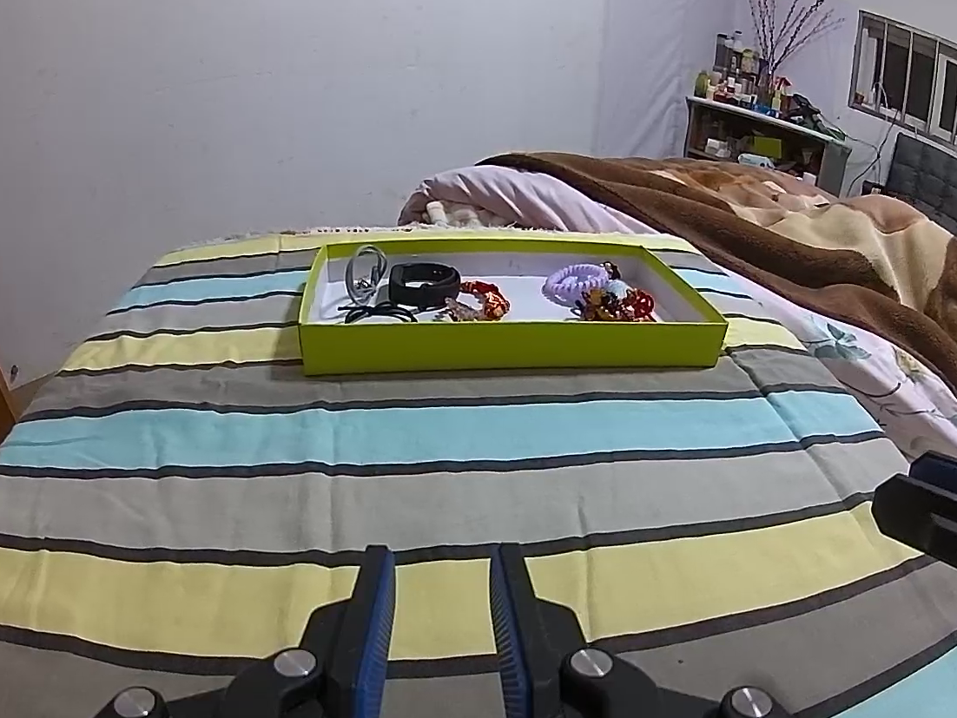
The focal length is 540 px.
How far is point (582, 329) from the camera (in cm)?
30.7
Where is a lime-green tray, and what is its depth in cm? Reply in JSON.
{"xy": [372, 345], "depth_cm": 30.3}
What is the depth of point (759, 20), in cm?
171.3
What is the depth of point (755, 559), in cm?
20.8
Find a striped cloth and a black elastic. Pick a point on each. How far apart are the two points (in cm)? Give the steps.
Striped cloth: at (184, 493), depth ≈ 23.4 cm
Black elastic: at (420, 293), depth ≈ 37.0 cm
Offset in the image plane ≈ 16.5 cm
Depth offset = 37.0 - 23.4 = 13.6 cm
Straight-line distance = sqrt(offset in the image plane^2 + depth offset^2) = sqrt(16.5^2 + 13.6^2) = 21.4 cm
